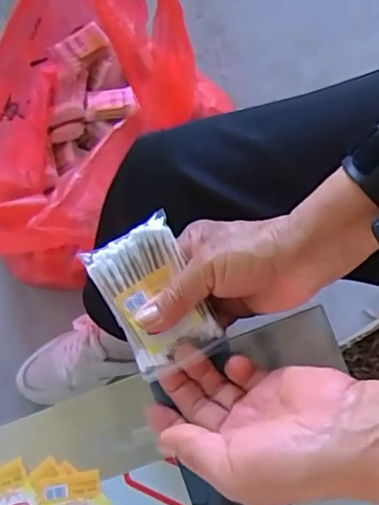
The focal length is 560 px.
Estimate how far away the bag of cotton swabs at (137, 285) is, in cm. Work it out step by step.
Endpoints: (123, 235), (188, 361)
True size: about 9.0 cm
Apparent size = sqrt((188 - 123)^2 + (361 - 235)^2) = 142 px
Distance = focal length * true size / apparent size = 560 * 9.0 / 142 = 35.5 cm
